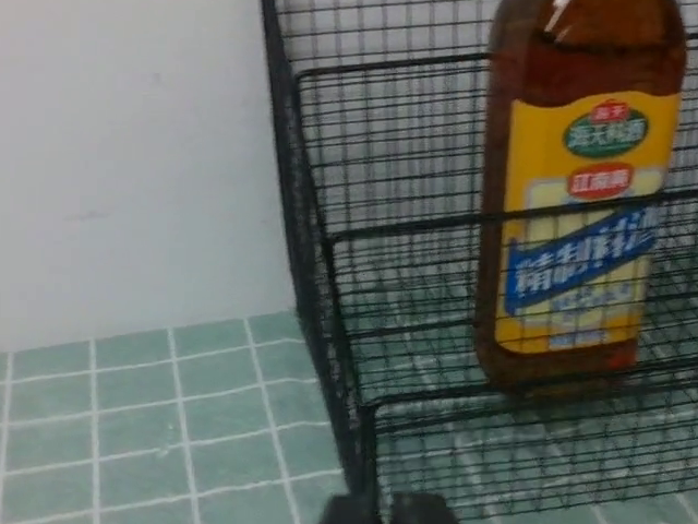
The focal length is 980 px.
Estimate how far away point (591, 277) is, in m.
0.461
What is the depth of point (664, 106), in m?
0.413
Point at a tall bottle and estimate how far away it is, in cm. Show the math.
Position in the image: (584, 167)
Edge pixels: (484, 148), (669, 160)
Span in the image = sqrt((669 - 484)^2 + (160 - 148)^2) = 185 px
Real span ≈ 8.0 cm
Depth = focal length * real span / span in the image = 980 * 8.0 / 185 = 42.4 cm
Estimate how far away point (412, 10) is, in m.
0.542
